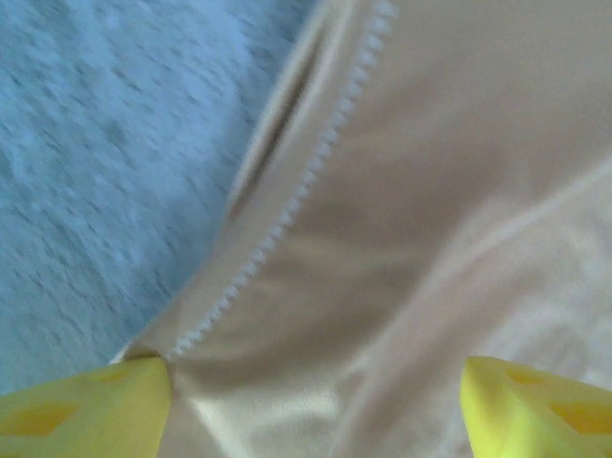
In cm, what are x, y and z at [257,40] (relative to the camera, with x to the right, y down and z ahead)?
(-0.9, -3.7, 7.9)

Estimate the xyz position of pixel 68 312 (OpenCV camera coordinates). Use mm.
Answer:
(-48, 17, 81)

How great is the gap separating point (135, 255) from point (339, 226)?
0.048m

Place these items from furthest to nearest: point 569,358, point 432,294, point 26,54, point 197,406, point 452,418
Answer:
point 569,358 → point 452,418 → point 432,294 → point 197,406 → point 26,54

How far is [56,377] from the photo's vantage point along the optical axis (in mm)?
85

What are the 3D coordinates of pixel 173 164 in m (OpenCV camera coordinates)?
(-0.026, -0.013, 0.080)

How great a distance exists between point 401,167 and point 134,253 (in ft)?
0.218

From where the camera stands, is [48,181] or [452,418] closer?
[48,181]

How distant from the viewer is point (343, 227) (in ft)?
0.337

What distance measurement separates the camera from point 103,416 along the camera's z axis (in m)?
0.067

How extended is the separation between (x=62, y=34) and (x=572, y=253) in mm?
170

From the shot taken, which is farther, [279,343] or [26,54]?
[279,343]

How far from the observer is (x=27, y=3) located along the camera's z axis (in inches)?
2.45

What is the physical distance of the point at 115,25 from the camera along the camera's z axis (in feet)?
0.223

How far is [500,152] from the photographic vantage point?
11.7 centimetres

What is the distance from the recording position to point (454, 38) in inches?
3.83

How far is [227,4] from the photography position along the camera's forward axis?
0.243ft

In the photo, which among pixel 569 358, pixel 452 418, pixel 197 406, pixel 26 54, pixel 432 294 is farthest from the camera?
pixel 569 358

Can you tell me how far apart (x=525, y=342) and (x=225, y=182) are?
5.49 inches

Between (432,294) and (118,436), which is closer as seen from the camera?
(118,436)

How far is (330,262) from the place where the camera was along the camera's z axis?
0.105m

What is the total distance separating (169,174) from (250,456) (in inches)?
3.30

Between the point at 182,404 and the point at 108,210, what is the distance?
0.170ft
